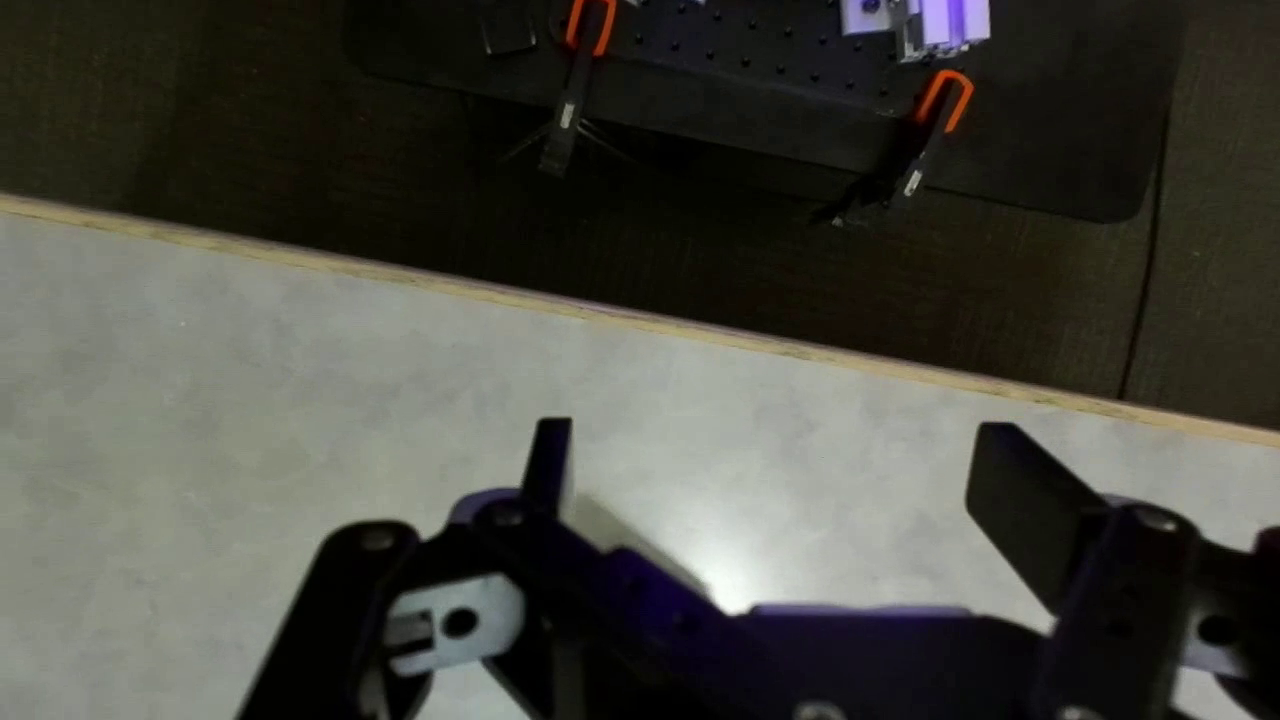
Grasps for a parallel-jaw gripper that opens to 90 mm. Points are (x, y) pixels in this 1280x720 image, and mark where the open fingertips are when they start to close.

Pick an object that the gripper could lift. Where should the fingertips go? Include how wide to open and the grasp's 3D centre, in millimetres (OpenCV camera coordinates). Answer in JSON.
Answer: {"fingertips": [[895, 137], [938, 155]], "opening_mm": 35, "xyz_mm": [197, -156, 525]}

